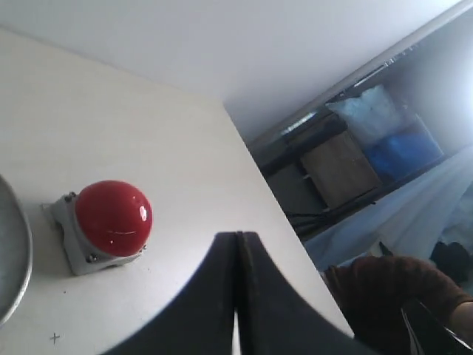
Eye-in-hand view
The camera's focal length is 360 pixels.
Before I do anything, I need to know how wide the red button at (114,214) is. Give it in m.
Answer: 0.078 m
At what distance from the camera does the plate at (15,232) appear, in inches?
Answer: 13.3 in
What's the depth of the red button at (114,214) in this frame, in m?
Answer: 0.376 m
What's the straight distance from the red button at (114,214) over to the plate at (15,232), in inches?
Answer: 3.4 in
